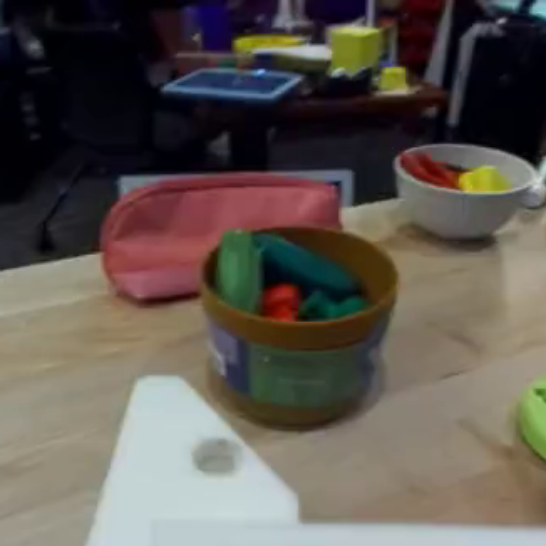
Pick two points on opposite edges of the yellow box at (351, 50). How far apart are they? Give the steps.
Physical size ≈ 13.1 cm
Endpoints: (332, 50), (381, 50)
Size in pixels = 381 - 332 = 49 px
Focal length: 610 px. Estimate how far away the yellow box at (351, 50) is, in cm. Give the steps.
Distance = focal length · physical size / size in pixels = 610 · 13.1 / 49 = 163.1 cm
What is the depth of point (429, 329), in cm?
53.7
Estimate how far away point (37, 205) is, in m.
2.87
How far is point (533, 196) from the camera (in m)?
0.75
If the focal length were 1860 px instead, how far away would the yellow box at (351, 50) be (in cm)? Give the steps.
Distance = focal length · physical size / size in pixels = 1860 · 13.1 / 49 = 497.3 cm
